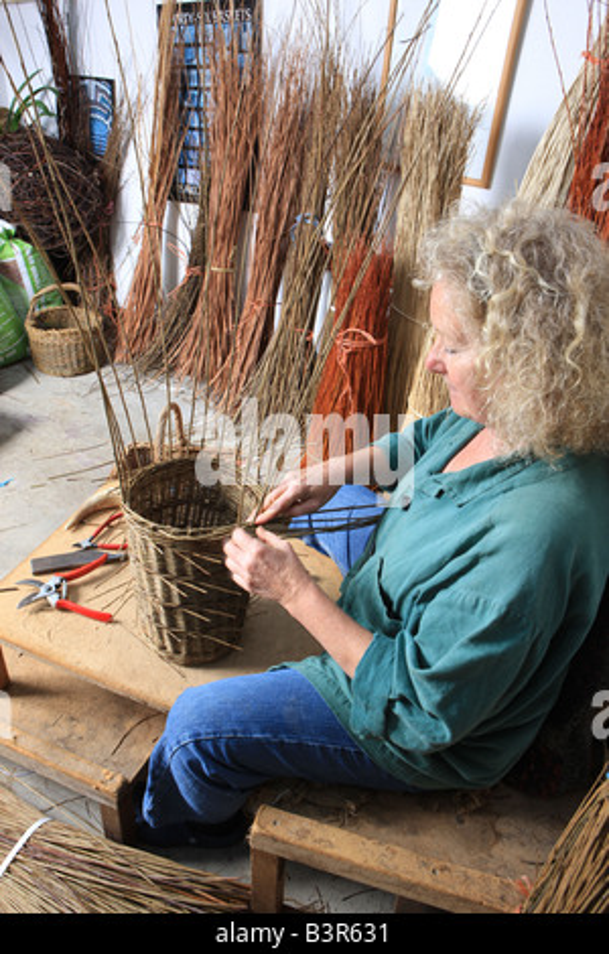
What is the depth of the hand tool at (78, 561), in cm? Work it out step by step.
Edges: (30, 569), (126, 552)
Actual size across the view ≈ 24.6 cm
Size in the image = sqrt((126 - 30)^2 + (569 - 552)^2) = 97 px
Focal length ≈ 640 px
Distance from the camera = focal length * actual size / size in the image = 640 * 24.6 / 97 = 162.3 cm
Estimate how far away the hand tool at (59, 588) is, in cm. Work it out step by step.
Edges: (18, 606), (106, 554)
Actual size across the view ≈ 24.4 cm
Size in the image = sqrt((106 - 18)^2 + (606 - 554)^2) = 102 px
Distance from the camera = focal length * actual size / size in the image = 640 * 24.4 / 102 = 153.1 cm
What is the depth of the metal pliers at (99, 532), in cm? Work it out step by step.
Edges: (74, 545), (127, 545)
Actual size across the view ≈ 14.4 cm
Size in the image = 127 - 74 = 53 px
Distance from the camera = focal length * actual size / size in the image = 640 * 14.4 / 53 = 173.9 cm
